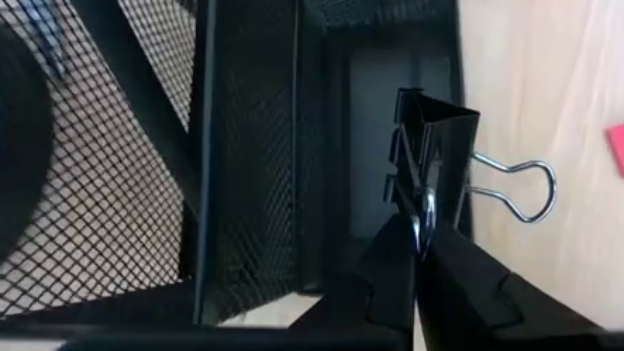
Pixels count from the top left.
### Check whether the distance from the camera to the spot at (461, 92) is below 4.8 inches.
No.

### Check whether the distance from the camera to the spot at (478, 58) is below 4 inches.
No.

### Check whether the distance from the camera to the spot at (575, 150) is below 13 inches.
Yes.

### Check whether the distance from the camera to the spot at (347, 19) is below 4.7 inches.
No.

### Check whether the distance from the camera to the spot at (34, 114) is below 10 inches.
Yes.

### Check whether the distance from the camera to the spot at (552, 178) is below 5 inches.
No.

